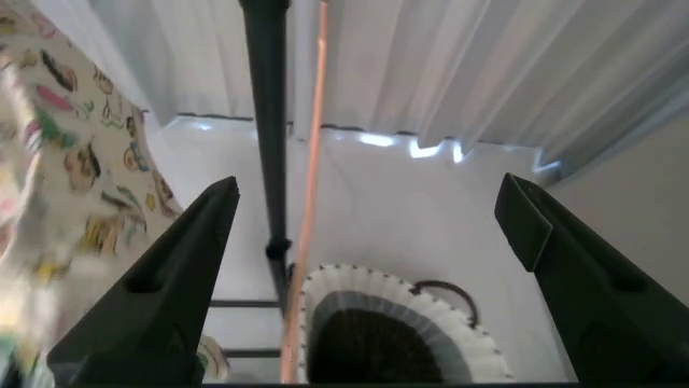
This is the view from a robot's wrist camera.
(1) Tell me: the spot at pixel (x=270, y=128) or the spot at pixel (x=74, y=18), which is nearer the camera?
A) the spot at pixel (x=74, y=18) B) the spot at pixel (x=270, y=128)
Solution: B
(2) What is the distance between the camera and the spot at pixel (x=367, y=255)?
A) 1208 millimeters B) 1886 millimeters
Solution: A
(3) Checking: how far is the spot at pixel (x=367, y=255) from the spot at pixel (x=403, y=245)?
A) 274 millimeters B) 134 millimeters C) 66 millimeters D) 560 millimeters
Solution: B
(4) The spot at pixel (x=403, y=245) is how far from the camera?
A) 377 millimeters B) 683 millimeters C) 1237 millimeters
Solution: C
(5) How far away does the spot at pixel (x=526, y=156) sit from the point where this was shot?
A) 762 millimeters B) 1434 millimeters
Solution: B
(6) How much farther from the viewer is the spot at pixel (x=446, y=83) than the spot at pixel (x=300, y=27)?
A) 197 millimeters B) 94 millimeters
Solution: A
